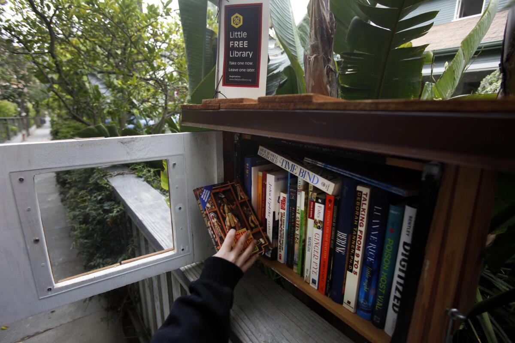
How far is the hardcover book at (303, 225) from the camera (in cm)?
72.8
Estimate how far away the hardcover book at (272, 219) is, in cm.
82.1
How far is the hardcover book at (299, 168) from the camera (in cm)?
66.2
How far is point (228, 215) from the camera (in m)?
0.878
